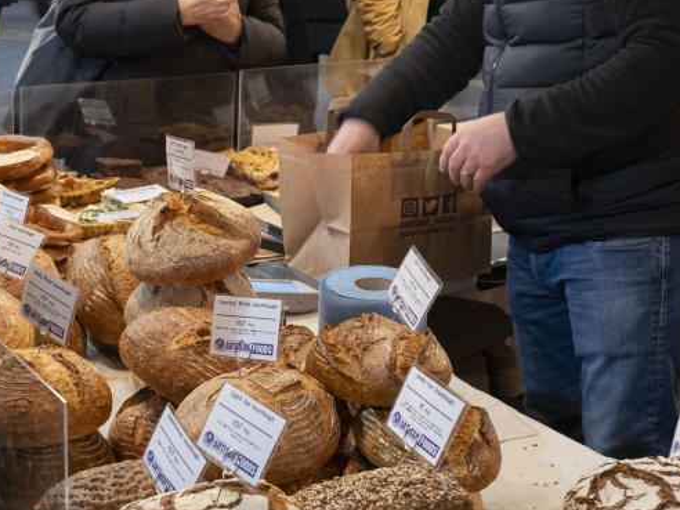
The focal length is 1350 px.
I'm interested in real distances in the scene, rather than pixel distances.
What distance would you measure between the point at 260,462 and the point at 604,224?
1.09m

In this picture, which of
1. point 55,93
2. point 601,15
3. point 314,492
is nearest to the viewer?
point 314,492

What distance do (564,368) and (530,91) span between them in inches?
22.8

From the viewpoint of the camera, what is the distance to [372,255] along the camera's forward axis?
2699 millimetres

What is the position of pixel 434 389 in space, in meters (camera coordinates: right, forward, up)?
(0.11, 1.69, -0.16)

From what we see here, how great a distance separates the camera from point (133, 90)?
3.43 meters

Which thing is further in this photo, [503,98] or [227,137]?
[227,137]

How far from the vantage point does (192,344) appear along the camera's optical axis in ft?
6.31

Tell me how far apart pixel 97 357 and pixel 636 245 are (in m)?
0.96

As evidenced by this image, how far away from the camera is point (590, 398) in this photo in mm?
2521

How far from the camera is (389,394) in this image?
1.78 metres

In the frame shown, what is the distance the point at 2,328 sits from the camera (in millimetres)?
2030

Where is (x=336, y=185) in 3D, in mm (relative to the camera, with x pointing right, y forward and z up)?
(-7, 2668, 136)

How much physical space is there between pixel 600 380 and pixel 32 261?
103 cm

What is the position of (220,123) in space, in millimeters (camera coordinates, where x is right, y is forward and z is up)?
(-321, 3616, 352)

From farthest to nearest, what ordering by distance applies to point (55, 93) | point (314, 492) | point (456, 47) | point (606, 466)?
point (55, 93) > point (456, 47) > point (606, 466) > point (314, 492)

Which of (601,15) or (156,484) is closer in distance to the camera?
(156,484)

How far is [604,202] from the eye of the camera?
242 cm

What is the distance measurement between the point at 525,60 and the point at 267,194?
1037 millimetres

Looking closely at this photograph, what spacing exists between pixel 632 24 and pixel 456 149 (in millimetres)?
373

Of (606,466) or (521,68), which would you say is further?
(521,68)

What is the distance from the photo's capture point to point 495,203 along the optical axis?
253cm

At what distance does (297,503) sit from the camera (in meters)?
1.55
